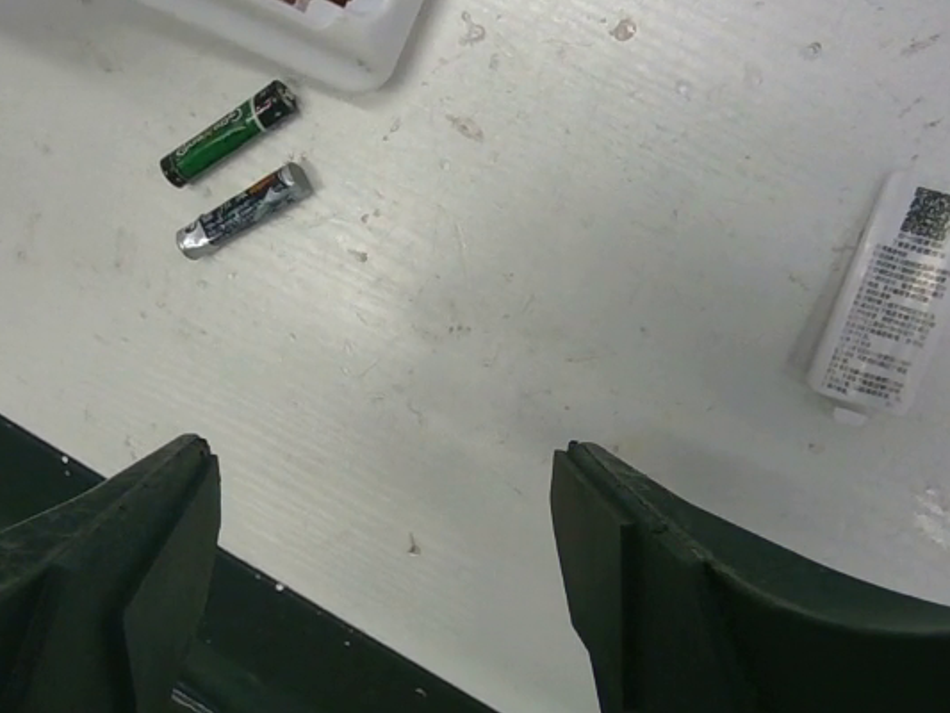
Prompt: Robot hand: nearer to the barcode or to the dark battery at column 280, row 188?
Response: The dark battery

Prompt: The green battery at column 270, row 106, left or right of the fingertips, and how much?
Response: Left by 3cm

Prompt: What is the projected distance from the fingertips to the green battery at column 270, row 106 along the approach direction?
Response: ~10cm

